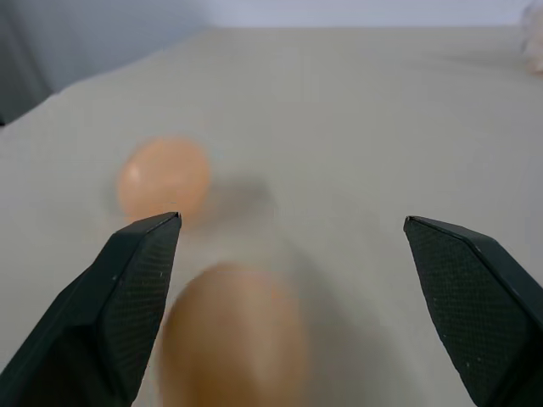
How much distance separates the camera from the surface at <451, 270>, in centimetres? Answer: Roughly 7.8cm
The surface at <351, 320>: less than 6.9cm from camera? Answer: Nope
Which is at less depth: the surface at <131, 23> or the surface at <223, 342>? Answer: The surface at <223, 342>
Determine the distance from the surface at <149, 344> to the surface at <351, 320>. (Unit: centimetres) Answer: Roughly 7.2cm
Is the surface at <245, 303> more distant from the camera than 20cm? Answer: Nope
